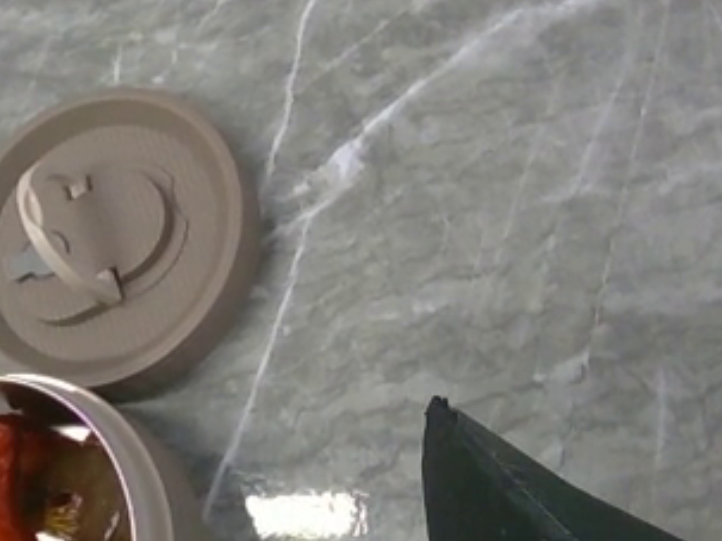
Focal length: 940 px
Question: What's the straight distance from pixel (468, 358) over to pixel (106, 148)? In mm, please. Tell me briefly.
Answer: Roughly 153 mm.

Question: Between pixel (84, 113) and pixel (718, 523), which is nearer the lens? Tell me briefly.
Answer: Pixel (718, 523), it seems.

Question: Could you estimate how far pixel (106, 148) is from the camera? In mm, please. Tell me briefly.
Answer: Somewhere near 342 mm.

